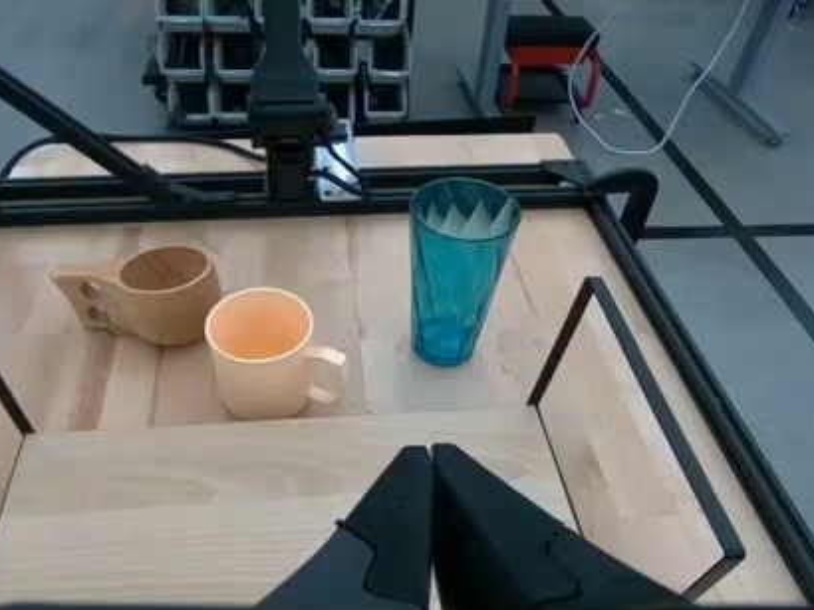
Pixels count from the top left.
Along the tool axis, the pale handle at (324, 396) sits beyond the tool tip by 41 cm.
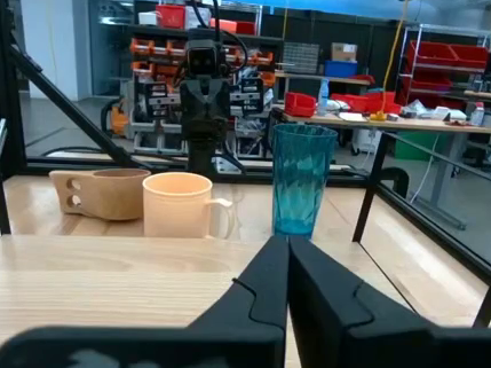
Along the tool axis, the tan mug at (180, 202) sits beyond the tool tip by 30 cm.
